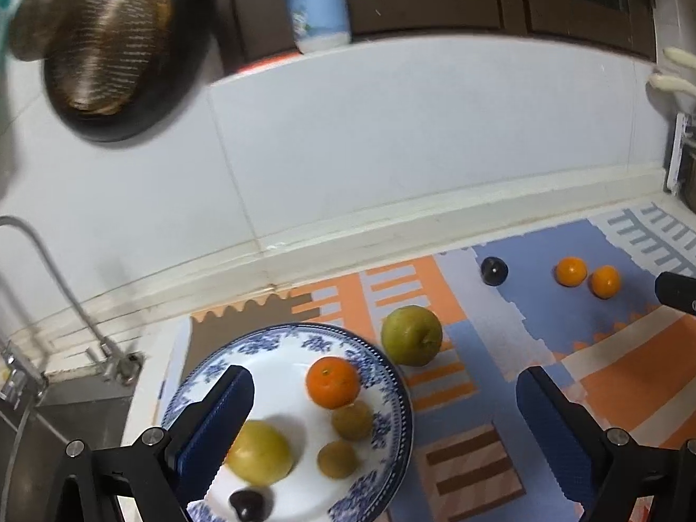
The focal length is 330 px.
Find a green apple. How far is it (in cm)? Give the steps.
Position in the image: (413, 335)
Edges: (380, 336), (443, 336)
Span in pixels = 443 - 380 = 63 px
Actual span ≈ 4.9 cm
Distance = focal length · actual span / span in pixels = 330 · 4.9 / 63 = 25.7 cm
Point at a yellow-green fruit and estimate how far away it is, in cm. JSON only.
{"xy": [263, 453], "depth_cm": 17.2}
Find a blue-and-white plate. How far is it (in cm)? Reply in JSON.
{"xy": [384, 393], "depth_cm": 23.1}
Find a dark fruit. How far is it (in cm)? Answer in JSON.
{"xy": [493, 270], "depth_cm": 31.1}
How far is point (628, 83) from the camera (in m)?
0.327
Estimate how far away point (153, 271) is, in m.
0.340
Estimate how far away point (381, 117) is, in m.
0.311
